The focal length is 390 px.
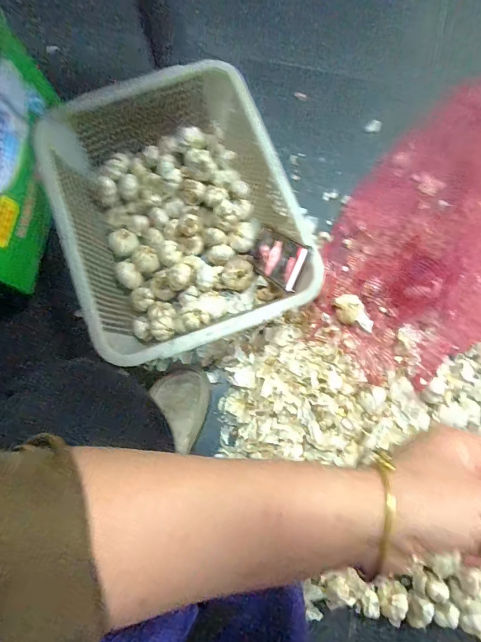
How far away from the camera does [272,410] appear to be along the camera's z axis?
64.7 centimetres

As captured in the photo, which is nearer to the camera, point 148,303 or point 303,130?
point 148,303

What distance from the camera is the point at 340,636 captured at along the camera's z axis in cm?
61.7

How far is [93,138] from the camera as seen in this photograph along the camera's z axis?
728 millimetres

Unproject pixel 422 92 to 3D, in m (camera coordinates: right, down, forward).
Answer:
(0.384, -0.480, 0.812)

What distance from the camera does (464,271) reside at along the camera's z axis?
0.641 m

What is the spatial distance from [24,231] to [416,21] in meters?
0.927

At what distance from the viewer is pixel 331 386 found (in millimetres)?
654

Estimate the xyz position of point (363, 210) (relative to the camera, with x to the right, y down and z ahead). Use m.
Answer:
(0.243, -0.218, 0.763)

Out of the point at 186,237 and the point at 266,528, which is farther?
the point at 186,237

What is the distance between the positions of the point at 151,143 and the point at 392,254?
51.7 centimetres

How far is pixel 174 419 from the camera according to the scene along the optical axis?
63.4 cm

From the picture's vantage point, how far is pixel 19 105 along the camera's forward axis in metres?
0.616

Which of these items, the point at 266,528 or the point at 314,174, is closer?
the point at 266,528

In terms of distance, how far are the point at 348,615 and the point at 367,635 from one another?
0.131ft

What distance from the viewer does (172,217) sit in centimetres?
74.9

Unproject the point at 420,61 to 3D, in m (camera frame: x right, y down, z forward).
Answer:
(0.410, -0.591, 0.880)

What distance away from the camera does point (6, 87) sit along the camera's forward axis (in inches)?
23.31

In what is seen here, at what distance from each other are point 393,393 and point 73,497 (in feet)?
1.931

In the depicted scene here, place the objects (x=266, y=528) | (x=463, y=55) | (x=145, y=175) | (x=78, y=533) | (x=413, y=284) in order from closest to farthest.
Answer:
(x=78, y=533)
(x=266, y=528)
(x=413, y=284)
(x=145, y=175)
(x=463, y=55)

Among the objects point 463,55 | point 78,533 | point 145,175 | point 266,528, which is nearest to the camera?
point 78,533

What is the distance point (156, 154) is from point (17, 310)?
0.399 meters

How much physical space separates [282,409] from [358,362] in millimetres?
159
